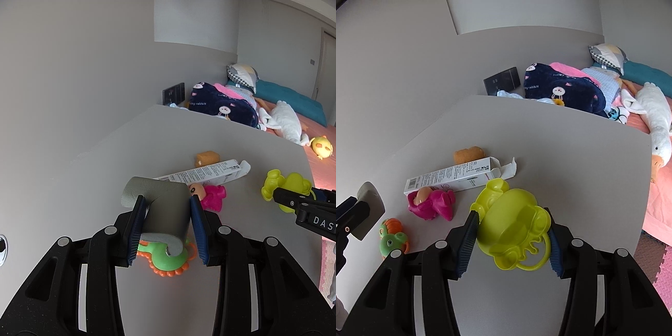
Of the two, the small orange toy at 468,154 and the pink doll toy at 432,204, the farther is the small orange toy.
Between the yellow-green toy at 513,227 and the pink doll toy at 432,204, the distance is 4.7 inches.
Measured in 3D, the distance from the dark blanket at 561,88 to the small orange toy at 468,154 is 15.6 inches.
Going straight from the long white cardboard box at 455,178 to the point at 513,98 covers 10.9 inches.
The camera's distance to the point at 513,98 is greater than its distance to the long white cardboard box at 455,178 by 7.3 inches.
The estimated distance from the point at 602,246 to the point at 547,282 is 2.5 inches.
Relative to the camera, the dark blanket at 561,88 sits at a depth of 17.3 inches.
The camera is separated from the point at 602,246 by 4.7 inches.
